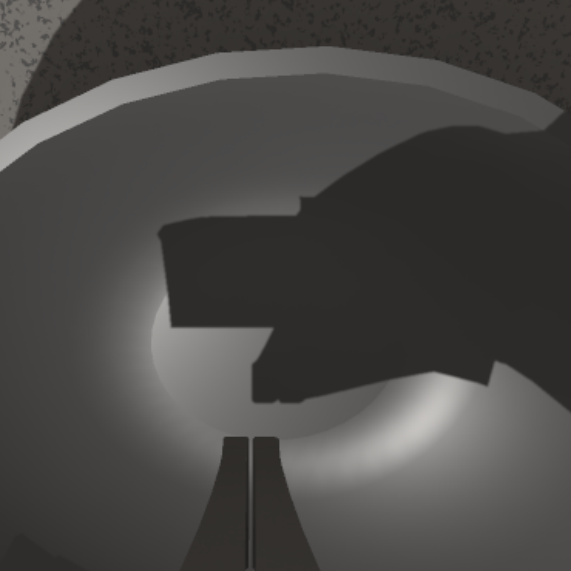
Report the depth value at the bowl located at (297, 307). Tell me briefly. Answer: Close to 12.9 centimeters.
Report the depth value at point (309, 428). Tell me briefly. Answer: Close to 14.9 centimeters.
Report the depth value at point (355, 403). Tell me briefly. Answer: Close to 14.5 centimeters.
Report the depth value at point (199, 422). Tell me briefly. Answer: Close to 14.6 centimeters.
